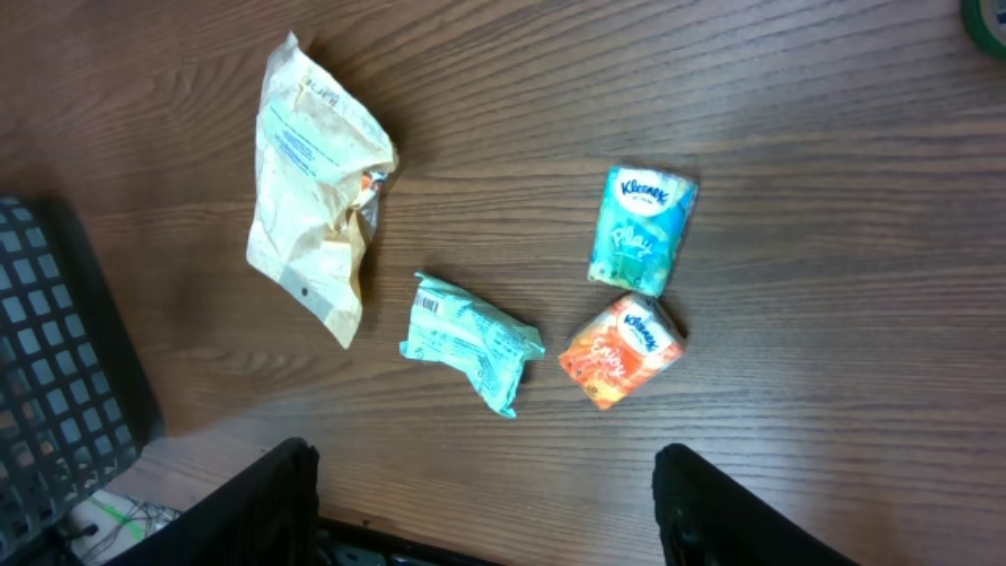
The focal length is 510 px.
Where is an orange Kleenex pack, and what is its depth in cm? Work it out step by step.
Position in the image: (624, 349)
Opposite edges: (576, 382), (667, 315)
Size in the image = √((667 − 576)² + (382 − 315)²) = 113 px
Real size ≈ 7.9 cm
Distance from the camera = focal length × real size ÷ size in the image = 510 × 7.9 ÷ 113 = 35.7 cm
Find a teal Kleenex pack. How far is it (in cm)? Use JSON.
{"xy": [643, 230], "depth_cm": 30.9}
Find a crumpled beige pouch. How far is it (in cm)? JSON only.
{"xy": [316, 189], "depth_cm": 36.7}
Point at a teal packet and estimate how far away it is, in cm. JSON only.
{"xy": [473, 341], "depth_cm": 39.0}
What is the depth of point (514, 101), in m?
0.346
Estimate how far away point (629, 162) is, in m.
0.326
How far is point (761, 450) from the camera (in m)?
0.345
